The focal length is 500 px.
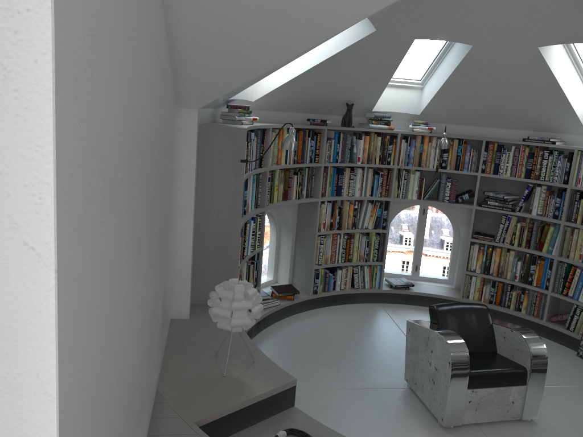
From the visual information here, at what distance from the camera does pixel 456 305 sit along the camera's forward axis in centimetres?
424

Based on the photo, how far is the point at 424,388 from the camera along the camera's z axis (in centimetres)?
396

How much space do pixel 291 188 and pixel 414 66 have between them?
47.3ft

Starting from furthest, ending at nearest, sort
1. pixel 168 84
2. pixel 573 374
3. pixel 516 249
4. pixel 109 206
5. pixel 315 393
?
1. pixel 516 249
2. pixel 573 374
3. pixel 315 393
4. pixel 168 84
5. pixel 109 206

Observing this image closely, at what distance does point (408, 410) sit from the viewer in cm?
391

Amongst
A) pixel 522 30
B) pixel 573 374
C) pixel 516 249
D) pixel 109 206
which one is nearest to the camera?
pixel 109 206

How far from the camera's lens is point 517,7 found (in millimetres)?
4173

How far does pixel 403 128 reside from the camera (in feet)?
19.7

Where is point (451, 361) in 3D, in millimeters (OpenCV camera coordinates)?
(1144, 1126, 3602)

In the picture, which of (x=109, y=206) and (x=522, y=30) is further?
(x=522, y=30)

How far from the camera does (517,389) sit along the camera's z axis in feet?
12.4

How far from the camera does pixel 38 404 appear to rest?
2.79ft

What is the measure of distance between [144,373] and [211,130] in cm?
195

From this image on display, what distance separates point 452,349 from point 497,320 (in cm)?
93

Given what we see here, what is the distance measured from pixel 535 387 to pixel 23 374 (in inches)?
154

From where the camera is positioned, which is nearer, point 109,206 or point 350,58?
point 109,206

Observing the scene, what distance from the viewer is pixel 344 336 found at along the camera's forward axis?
5104 millimetres

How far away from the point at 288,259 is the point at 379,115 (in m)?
1.93

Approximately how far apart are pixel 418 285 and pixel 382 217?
3.51 ft

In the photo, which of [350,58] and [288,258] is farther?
[288,258]

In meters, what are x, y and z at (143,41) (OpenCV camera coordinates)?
(-0.48, -0.52, 1.62)

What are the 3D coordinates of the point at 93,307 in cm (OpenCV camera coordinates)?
(-43, 22, 109)

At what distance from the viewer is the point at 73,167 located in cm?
88
